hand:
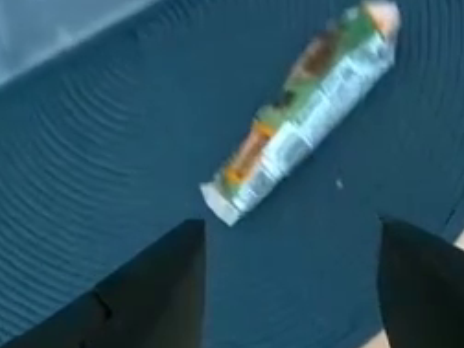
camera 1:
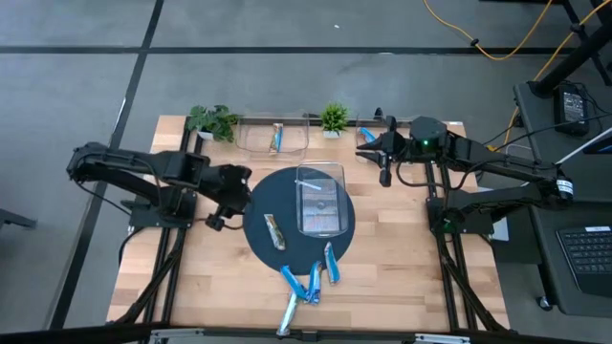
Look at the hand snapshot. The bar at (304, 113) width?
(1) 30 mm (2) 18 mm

1

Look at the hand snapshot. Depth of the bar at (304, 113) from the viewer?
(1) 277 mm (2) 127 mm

1

